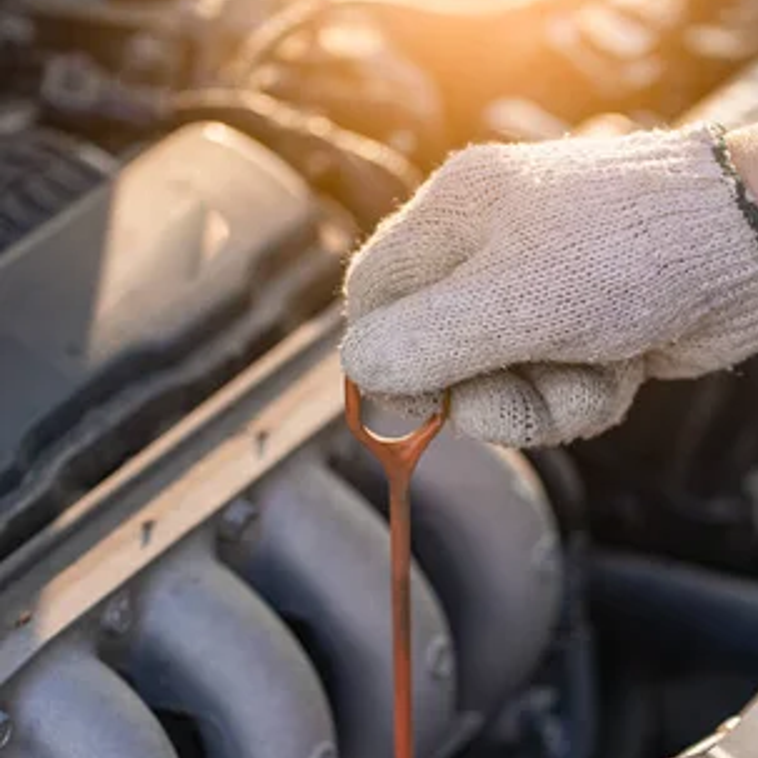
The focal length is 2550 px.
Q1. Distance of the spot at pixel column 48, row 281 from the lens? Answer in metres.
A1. That's 0.917 metres.

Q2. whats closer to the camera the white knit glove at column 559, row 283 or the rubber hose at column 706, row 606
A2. The white knit glove.

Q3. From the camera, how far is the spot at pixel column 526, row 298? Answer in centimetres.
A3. 78.8 centimetres or so.

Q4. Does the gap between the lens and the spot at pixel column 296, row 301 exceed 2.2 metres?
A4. nope

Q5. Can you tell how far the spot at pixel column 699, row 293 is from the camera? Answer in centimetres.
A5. 81.4 centimetres, roughly.

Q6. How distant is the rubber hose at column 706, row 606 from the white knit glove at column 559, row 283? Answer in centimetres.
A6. I'd say 35.7 centimetres.

